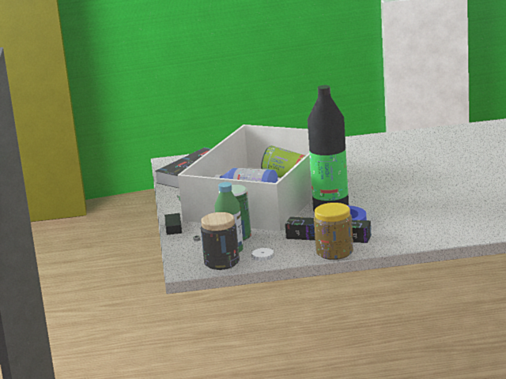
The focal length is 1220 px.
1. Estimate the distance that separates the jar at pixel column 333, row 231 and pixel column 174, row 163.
73 centimeters
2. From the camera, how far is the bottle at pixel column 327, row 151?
288 centimeters
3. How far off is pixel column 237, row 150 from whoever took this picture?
323 centimeters
